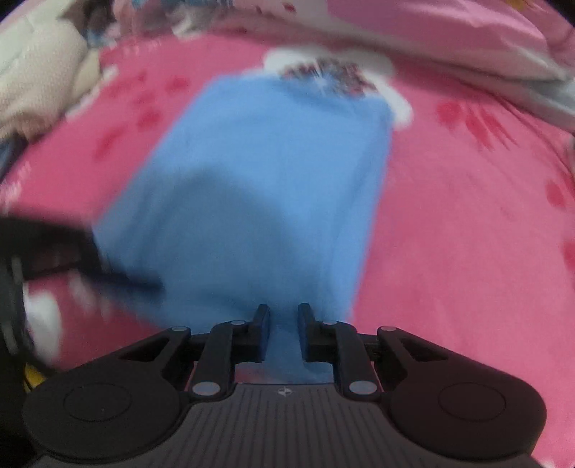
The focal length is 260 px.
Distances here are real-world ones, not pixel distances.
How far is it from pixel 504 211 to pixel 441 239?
87mm

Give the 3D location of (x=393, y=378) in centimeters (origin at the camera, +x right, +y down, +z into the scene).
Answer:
(3.0, 4.0, 6.4)

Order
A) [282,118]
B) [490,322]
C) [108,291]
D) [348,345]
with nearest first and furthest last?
1. [348,345]
2. [490,322]
3. [108,291]
4. [282,118]

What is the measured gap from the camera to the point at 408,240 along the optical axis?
19.0 centimetres

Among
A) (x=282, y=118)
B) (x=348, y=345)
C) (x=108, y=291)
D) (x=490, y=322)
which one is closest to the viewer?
(x=348, y=345)

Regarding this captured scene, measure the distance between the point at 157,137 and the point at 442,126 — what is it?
0.345m

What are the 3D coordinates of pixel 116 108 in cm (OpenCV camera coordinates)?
(-29.9, -22.9, 35.8)

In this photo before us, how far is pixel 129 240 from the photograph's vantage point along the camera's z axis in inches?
8.65

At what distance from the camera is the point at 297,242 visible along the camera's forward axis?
196 millimetres

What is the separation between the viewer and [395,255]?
186 millimetres

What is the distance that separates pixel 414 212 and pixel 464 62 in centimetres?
24.8

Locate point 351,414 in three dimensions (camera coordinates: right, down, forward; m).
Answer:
(0.013, 0.036, 0.046)

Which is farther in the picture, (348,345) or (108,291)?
(108,291)

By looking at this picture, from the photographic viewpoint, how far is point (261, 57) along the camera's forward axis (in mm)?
351

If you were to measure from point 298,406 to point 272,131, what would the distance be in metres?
0.247

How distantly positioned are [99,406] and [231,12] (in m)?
0.585

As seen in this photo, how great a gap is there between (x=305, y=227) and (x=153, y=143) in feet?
0.770

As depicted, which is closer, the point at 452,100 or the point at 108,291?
the point at 108,291

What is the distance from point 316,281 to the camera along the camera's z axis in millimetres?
181

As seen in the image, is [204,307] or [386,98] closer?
[204,307]

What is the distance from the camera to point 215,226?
0.212 metres

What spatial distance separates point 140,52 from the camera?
1.570 ft

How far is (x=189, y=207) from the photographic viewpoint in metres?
0.224
